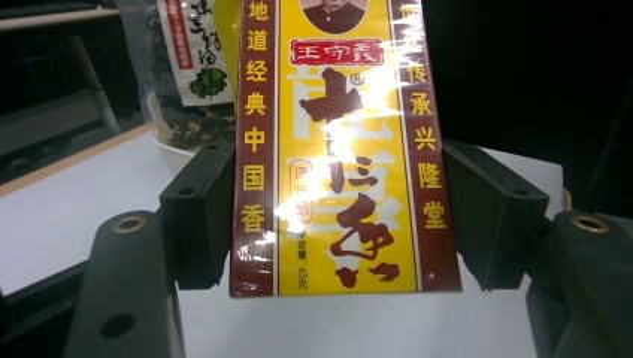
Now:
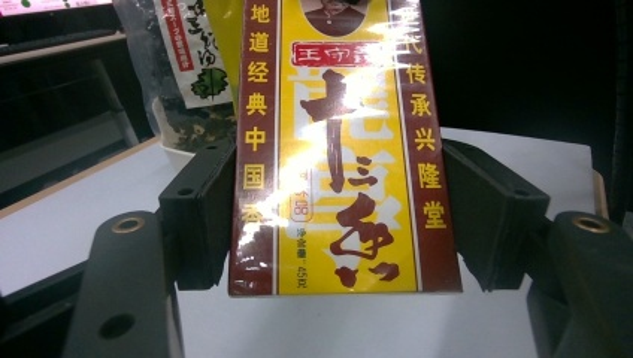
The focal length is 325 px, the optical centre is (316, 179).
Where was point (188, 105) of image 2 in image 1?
[186, 103]
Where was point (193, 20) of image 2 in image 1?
[195, 19]
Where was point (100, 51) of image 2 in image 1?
[81, 27]
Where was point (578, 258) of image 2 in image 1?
on the gripper
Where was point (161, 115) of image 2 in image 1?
[157, 111]
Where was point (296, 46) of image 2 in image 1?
moved
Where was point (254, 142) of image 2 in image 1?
moved
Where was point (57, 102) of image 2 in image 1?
[30, 76]
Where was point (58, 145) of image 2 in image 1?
[31, 122]
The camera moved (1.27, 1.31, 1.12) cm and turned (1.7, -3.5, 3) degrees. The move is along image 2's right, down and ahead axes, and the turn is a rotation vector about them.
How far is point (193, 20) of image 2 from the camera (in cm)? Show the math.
Match in image 1: (195, 19)
Lens distortion: small
Without the rotation = (195, 19) rotated by (-1.7, 3.5, -3) degrees = (211, 40)
Disparity in y = 40 - 20 = 20 px
Pixels from centre = 40 - 179 = -139 px
Depth = (focal length * move down - pixels from centre * move ahead) / disparity = (325 * 1.31 - (-139) * 1.12) / 20 = (425.75 - (-155.68)) / 20 = 581.43 / 20 = 29.1 cm
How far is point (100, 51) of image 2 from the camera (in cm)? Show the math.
Match in image 1: (81, 27)
Lens distortion: small
Without the rotation = (81, 27) rotated by (-1.7, 3.5, -3) degrees = (106, 56)
Disparity in x = 106 - 100 = 6 px, too small to triangulate
Estimated depth: about 109.0 cm
